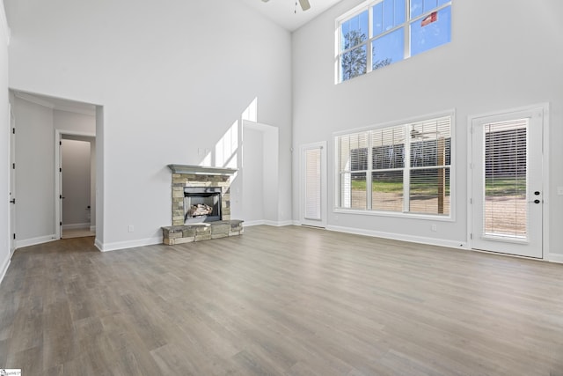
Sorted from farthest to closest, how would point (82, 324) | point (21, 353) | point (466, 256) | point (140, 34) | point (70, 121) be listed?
point (70, 121) → point (140, 34) → point (466, 256) → point (82, 324) → point (21, 353)

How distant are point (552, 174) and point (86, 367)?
581cm

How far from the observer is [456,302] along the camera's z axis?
2.56m

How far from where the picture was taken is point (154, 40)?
210 inches

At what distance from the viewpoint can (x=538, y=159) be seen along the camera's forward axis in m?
4.07

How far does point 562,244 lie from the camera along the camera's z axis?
3.90 meters

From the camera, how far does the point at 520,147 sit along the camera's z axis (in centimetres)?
426

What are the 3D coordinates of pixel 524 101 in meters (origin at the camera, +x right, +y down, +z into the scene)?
(3.78, -1.34, 4.20)

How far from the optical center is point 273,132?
26.4 ft

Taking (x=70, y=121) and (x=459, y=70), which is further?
(x=70, y=121)

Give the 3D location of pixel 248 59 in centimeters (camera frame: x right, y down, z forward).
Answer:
(-86, -334, 704)

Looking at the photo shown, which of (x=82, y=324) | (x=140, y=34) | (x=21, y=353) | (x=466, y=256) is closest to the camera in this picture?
(x=21, y=353)

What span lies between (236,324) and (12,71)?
16.1 feet

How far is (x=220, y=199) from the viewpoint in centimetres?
640

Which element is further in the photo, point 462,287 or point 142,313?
point 462,287

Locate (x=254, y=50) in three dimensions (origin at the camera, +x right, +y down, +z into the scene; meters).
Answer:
(-0.71, -3.65, 7.20)

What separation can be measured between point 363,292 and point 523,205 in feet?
10.9

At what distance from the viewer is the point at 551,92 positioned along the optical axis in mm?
3996

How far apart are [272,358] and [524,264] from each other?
4.09 m

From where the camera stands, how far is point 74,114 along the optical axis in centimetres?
613

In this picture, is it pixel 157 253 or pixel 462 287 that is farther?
pixel 157 253

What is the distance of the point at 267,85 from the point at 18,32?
197 inches

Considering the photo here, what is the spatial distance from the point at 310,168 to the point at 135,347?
20.9 ft
